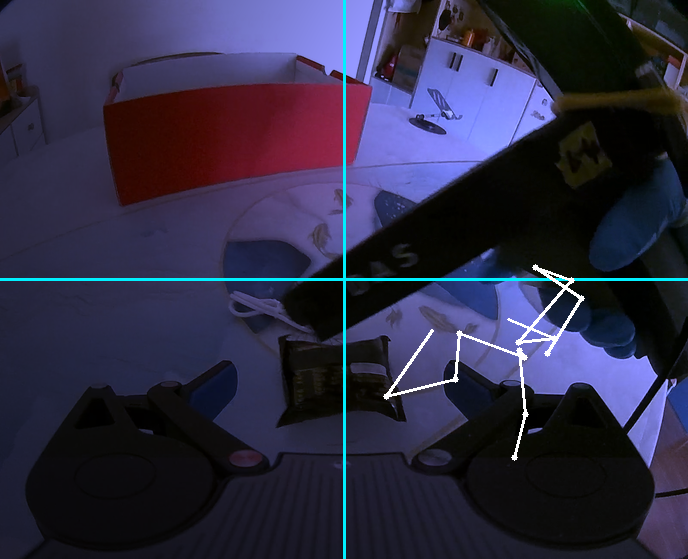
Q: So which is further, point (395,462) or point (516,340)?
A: point (516,340)
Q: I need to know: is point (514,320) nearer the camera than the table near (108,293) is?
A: no
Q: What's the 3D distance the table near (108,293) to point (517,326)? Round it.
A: 13 in
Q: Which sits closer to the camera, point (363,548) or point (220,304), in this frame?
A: point (363,548)
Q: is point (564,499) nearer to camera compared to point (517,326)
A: yes
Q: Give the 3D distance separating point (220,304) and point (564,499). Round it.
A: 9 in
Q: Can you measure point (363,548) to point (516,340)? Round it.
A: 10 in
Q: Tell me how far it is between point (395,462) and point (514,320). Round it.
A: 10 in
